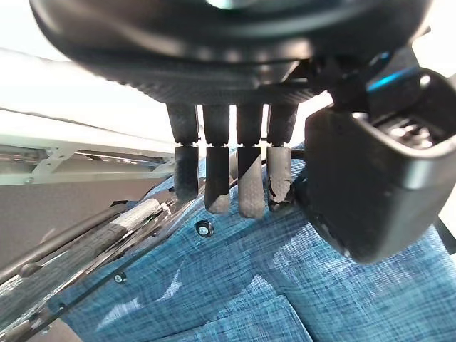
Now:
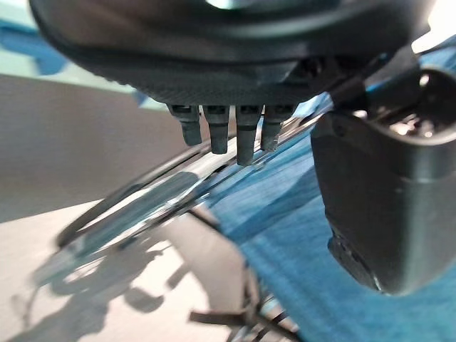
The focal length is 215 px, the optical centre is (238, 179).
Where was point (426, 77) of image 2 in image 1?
on the gripper
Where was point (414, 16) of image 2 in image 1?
on the gripper
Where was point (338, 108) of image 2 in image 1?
on the gripper
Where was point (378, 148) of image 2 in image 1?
on the gripper
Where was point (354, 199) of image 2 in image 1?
on the gripper
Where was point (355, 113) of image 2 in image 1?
on the gripper
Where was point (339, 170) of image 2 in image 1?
on the gripper
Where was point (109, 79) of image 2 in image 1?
on the gripper
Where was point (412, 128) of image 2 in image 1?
on the gripper
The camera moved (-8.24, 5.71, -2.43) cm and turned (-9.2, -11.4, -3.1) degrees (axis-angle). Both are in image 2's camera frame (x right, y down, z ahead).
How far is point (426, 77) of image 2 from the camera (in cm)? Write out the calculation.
Same point in image 1: it moves with the camera, so can't triangulate
Estimated depth ≈ 5.5 cm
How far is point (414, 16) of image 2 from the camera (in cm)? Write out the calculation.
Same point in image 1: it moves with the camera, so can't triangulate
Estimated depth ≈ 4.4 cm
